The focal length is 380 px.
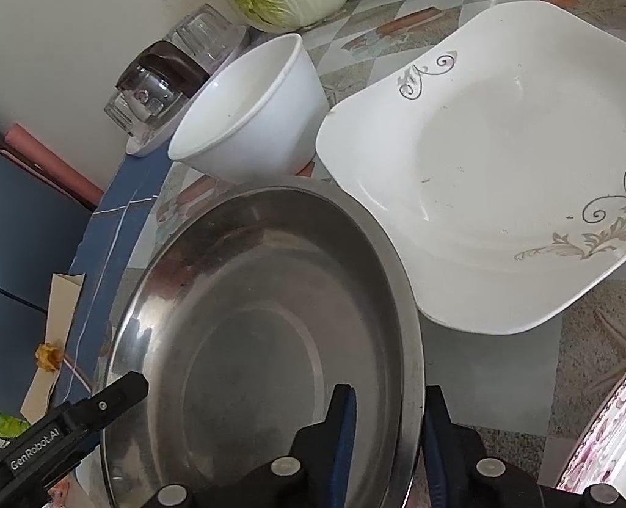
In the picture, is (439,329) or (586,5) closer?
(439,329)

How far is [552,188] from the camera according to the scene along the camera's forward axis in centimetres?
13.1

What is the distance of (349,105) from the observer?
202mm

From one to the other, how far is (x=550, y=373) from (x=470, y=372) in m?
0.031

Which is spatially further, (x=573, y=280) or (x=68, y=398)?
(x=68, y=398)

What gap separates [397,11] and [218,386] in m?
0.346

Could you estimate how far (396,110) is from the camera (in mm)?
197

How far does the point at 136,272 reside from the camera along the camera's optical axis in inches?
13.38

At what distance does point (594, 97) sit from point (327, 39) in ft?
0.911

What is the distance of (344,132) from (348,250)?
7.2 cm

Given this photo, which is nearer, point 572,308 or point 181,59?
point 572,308

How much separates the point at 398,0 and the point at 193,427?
1.344 ft

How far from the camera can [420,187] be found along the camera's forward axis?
173 mm

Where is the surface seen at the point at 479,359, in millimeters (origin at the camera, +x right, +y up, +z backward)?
(61, -39, -125)

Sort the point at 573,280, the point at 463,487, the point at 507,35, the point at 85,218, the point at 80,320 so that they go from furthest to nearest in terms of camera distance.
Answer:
the point at 85,218
the point at 80,320
the point at 507,35
the point at 573,280
the point at 463,487

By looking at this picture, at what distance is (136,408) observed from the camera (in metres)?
0.226

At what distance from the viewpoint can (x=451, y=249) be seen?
143 millimetres

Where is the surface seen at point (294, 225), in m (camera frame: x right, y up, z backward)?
(-0.010, 0.015, -0.200)

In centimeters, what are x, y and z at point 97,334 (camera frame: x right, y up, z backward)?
(-23.7, -7.8, -35.1)

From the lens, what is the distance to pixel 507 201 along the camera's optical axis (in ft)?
0.468

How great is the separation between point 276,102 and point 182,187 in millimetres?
192

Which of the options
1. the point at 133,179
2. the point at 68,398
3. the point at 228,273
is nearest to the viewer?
the point at 228,273

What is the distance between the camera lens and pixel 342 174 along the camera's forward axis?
17.8 cm
